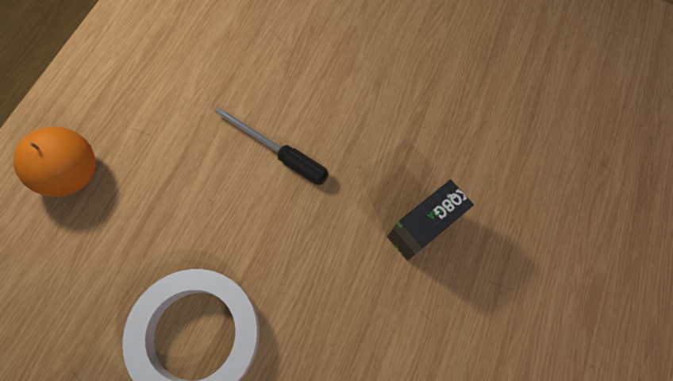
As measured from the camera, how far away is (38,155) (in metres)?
0.394

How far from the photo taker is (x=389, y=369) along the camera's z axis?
1.353ft

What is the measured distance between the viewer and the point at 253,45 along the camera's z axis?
515mm

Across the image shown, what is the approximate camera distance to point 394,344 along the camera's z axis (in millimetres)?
420

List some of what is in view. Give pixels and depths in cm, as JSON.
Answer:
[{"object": "screwdriver", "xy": [284, 153], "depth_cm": 45.5}, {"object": "box", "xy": [429, 219], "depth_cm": 39.5}]

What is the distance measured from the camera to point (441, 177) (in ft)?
1.566

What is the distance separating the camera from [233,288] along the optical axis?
15.88 inches

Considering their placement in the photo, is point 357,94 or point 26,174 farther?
point 357,94

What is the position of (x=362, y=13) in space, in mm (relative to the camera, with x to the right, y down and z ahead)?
(31, -210, 539)

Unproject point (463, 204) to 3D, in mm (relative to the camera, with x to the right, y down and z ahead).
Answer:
(112, 12, 401)

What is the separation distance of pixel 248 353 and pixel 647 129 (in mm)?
491

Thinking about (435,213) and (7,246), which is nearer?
(435,213)

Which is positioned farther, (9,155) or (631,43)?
(631,43)

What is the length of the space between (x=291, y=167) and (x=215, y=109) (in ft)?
0.335

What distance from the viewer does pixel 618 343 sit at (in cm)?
43.3

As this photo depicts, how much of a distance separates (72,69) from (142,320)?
0.946 ft

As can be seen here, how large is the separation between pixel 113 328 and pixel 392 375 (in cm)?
25.6

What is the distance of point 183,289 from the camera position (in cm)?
40.0
